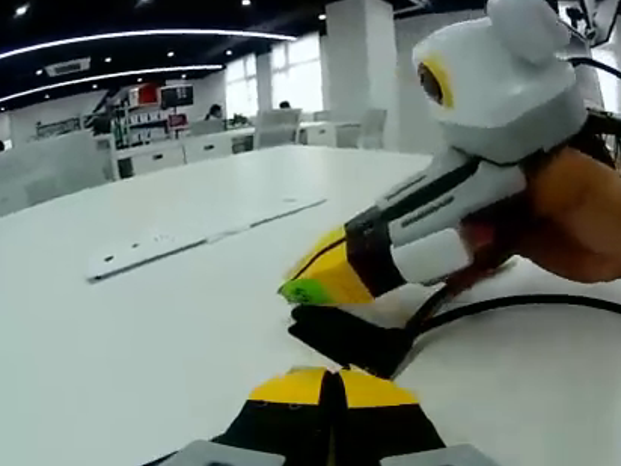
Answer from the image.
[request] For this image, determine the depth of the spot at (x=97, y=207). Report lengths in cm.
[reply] About 49.3 cm from the camera.
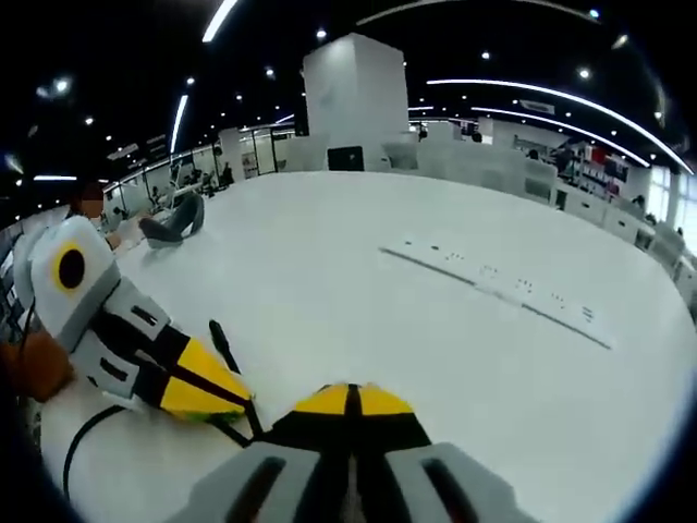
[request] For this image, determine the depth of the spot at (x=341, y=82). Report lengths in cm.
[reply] About 203.3 cm from the camera.
